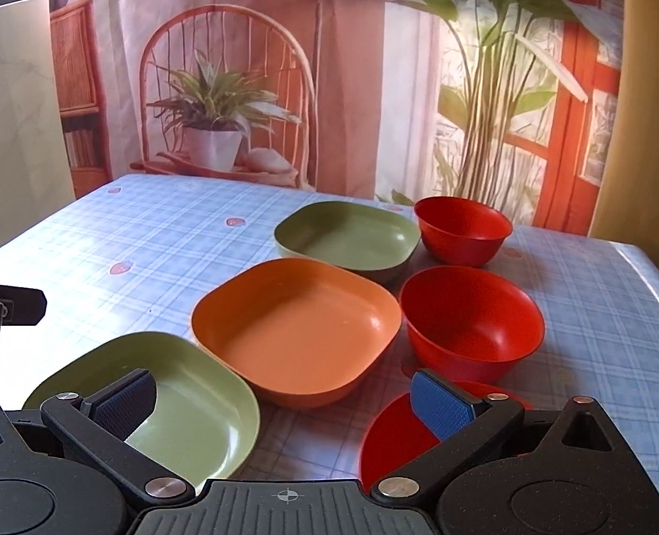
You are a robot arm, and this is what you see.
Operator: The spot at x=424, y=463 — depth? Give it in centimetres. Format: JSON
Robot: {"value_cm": 6.5}
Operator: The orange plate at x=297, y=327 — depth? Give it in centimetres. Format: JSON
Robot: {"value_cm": 33.3}
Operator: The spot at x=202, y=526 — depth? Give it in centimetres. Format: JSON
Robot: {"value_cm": 4.5}
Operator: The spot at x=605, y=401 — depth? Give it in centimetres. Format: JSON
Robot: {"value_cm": 26.2}
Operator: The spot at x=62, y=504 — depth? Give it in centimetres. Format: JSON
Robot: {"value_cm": 4.2}
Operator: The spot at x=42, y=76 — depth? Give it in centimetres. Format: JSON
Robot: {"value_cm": 83.7}
